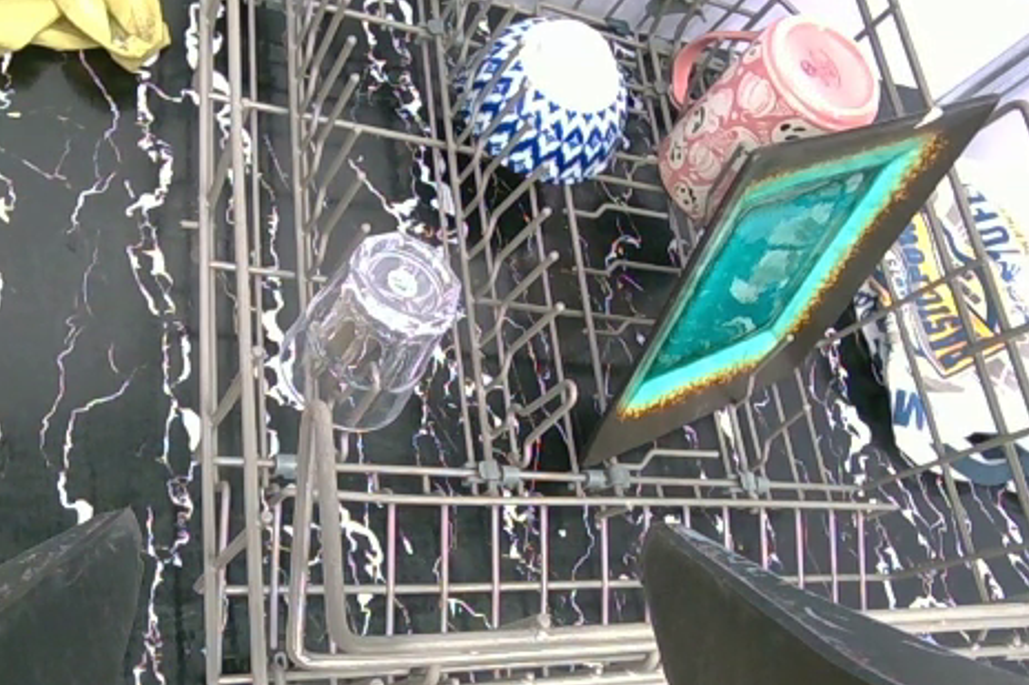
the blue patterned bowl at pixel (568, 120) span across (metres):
0.104
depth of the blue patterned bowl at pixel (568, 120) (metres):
0.532
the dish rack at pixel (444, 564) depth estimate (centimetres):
48.2
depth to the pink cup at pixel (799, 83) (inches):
20.0
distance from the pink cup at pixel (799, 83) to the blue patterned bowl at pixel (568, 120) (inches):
5.3
